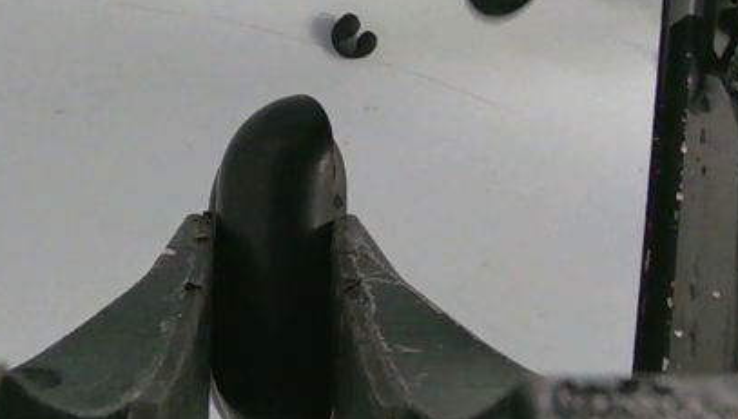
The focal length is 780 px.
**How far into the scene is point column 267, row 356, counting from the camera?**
About 130 mm

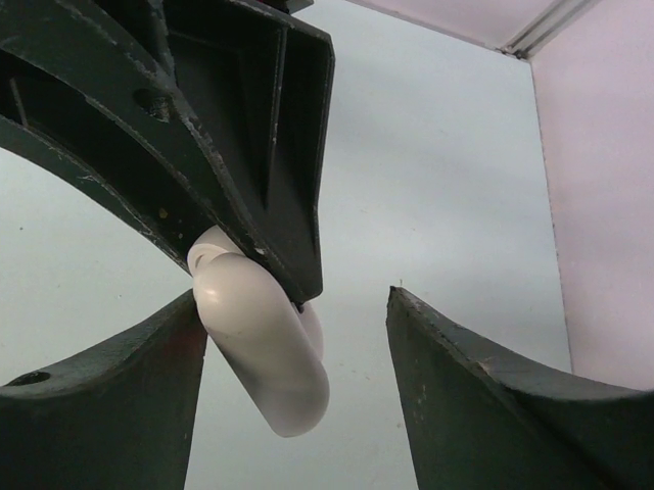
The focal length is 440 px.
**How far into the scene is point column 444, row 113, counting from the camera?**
About 594 mm

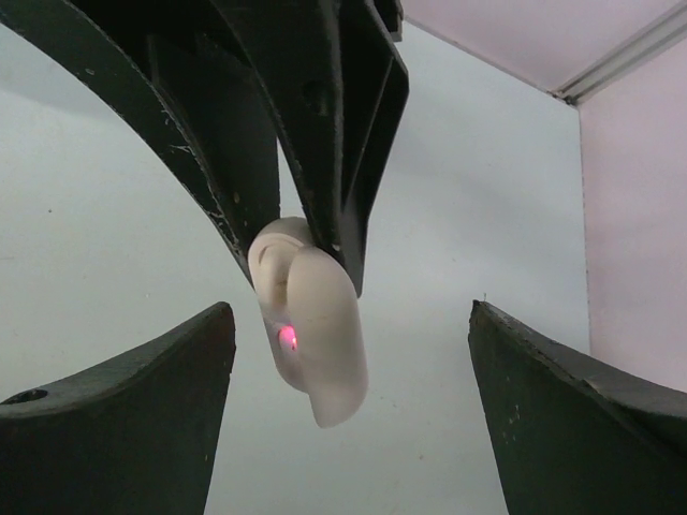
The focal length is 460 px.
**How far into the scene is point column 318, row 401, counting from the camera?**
About 143 mm

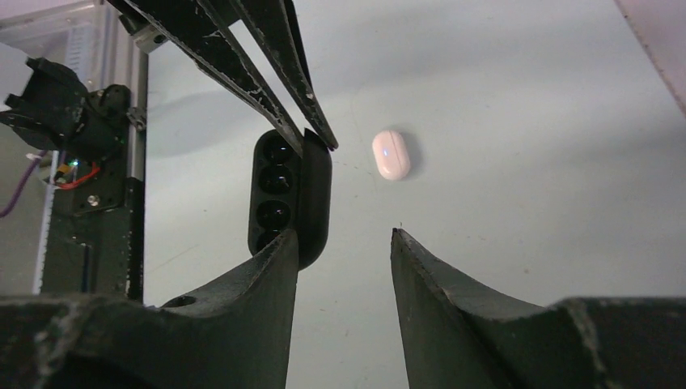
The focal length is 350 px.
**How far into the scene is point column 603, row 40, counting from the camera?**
About 478 mm

